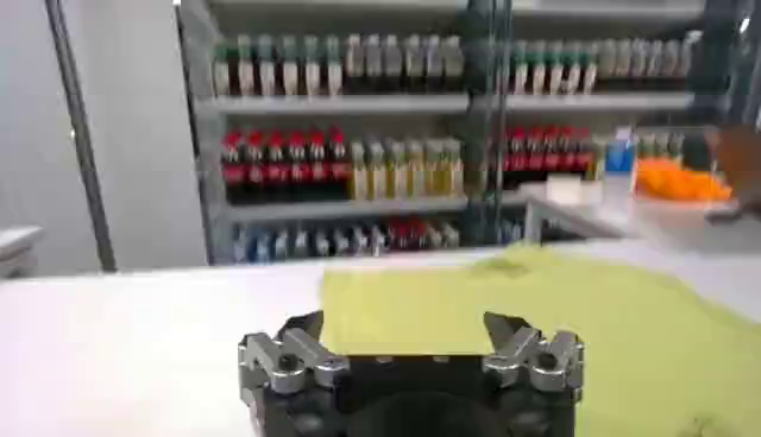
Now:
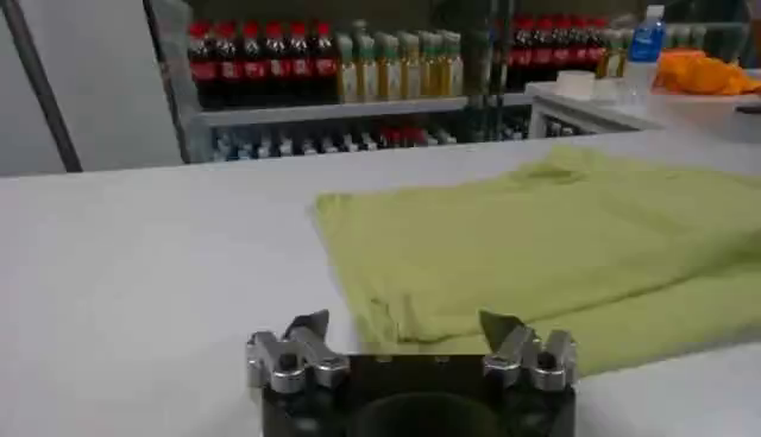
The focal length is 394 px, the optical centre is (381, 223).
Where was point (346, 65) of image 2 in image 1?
[358, 169]
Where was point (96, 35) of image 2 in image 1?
[144, 139]
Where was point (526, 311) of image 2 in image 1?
hidden
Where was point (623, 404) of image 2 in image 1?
out of view
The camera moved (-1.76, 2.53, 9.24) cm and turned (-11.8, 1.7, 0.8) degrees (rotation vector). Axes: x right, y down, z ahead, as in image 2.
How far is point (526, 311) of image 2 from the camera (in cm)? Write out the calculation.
Same point in image 1: hidden, so can't triangulate
Depth by eye ~ 28.1 cm
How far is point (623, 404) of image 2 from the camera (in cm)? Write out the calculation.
Same point in image 1: out of view, so can't triangulate
Depth by eye ~ 21.4 cm
